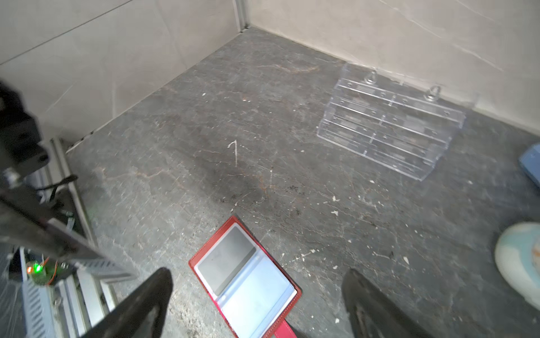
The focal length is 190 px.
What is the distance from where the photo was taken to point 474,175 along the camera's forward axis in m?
0.321

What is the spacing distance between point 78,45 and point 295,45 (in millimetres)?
593

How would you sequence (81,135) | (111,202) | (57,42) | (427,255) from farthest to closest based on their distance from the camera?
(81,135), (57,42), (111,202), (427,255)

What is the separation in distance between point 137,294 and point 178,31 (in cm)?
75.2

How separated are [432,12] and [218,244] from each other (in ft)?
1.892

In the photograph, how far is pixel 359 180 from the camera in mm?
347

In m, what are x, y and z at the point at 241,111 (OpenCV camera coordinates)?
(-0.044, -0.136, 0.484)

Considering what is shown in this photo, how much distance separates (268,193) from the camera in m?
0.363

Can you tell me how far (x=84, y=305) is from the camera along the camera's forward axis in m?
0.316

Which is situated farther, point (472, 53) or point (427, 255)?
point (472, 53)

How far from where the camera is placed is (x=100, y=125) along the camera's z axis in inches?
24.22

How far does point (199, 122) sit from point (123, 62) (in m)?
0.326

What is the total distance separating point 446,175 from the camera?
0.328m

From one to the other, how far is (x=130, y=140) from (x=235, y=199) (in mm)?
341

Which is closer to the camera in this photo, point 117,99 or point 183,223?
point 183,223

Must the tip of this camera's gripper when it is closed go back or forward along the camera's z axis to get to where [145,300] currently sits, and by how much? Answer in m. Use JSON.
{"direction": "back", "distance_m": 0.020}

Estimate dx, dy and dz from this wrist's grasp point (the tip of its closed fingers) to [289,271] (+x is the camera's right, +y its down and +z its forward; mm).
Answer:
(49, 100, 199)

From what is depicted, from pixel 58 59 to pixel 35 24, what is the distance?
70 millimetres

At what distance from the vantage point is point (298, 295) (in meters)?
0.274

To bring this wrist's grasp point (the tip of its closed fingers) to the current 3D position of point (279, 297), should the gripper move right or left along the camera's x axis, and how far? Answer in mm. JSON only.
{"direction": "right", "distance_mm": 31}

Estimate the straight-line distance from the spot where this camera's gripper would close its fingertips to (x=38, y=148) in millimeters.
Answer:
206

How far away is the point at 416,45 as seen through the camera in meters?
0.418

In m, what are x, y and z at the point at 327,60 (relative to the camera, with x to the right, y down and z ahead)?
(0.194, -0.283, 0.532)

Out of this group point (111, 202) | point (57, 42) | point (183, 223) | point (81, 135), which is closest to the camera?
point (183, 223)

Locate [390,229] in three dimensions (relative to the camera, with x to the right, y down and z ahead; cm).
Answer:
(21.0, 9.1, 30.0)

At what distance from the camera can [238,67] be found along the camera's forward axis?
58.3 centimetres

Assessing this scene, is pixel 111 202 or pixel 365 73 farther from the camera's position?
pixel 365 73
